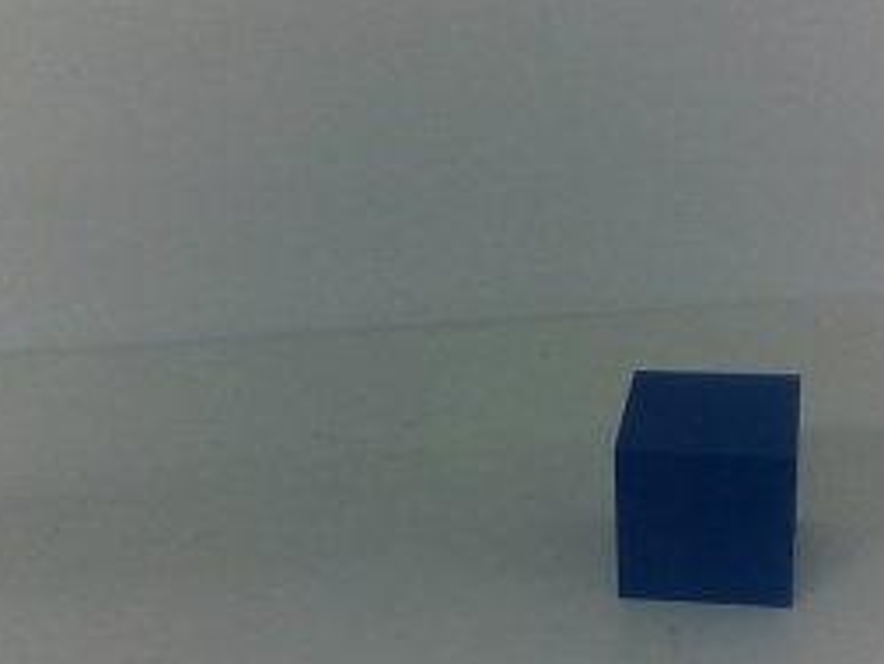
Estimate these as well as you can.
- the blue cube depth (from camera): 45 cm
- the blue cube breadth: 5 cm
